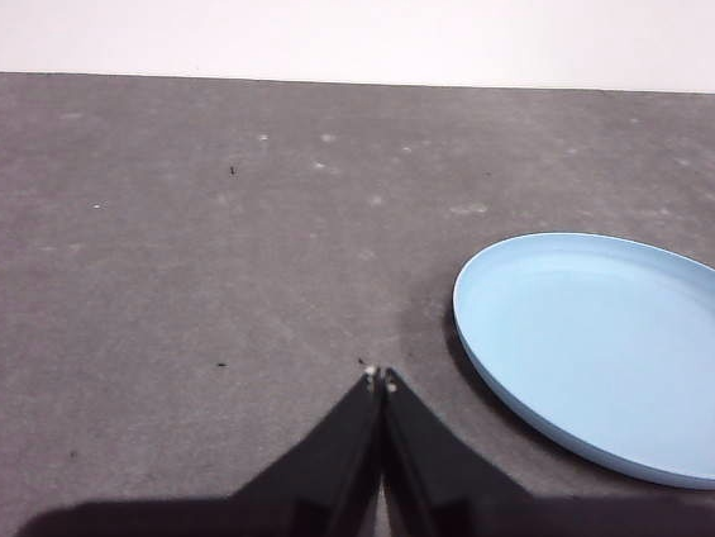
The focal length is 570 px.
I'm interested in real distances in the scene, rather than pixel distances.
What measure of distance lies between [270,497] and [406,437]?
26 millimetres

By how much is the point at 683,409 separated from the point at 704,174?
0.390 meters

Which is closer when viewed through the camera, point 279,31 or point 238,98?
point 238,98

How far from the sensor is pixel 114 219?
1.379ft

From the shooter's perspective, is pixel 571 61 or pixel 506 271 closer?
pixel 506 271

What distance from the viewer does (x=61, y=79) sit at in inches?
26.69

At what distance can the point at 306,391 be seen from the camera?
0.291 meters

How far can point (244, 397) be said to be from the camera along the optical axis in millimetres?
286

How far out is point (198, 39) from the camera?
0.709m

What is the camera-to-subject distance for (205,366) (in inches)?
11.90

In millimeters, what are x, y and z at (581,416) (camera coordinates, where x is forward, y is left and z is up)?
(286, -113, -74)

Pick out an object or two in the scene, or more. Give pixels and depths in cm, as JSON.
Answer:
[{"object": "plate", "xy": [611, 348], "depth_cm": 33.2}, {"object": "table", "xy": [195, 259], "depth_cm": 38.6}]

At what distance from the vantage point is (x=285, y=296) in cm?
35.8

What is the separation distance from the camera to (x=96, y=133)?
1.808 feet

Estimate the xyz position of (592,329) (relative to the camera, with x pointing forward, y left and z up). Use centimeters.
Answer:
(34.6, -14.4, -3.7)

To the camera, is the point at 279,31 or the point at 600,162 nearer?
the point at 600,162

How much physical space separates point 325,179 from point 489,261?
0.194 metres

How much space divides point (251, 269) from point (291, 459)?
29.9 centimetres
